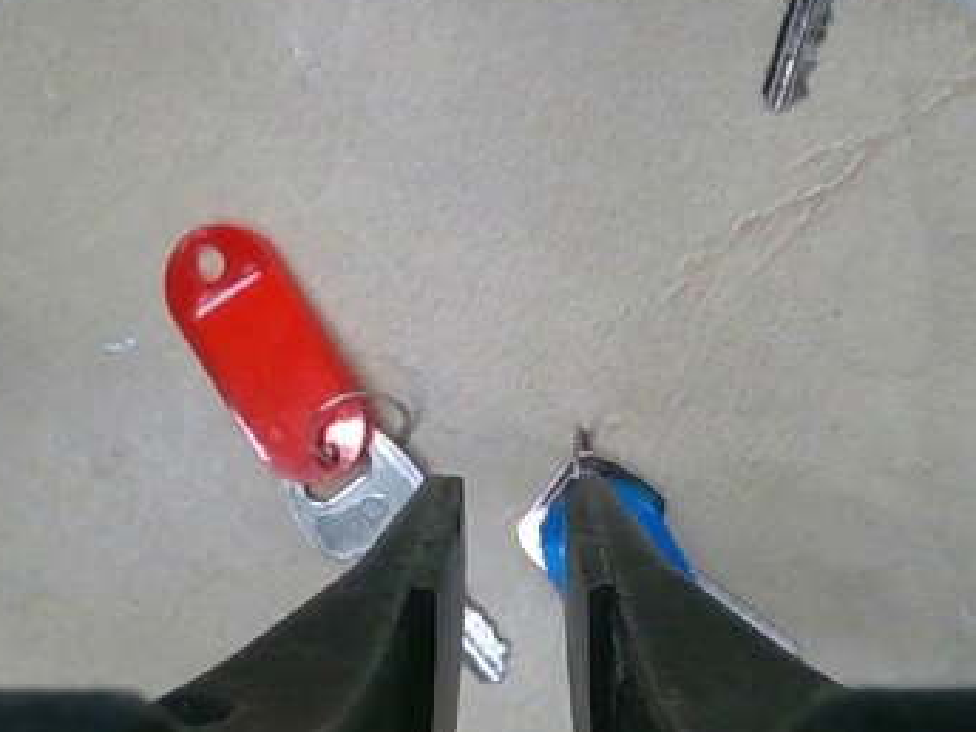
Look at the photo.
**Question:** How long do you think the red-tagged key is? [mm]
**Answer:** 49 millimeters

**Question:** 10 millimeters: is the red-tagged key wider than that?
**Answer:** yep

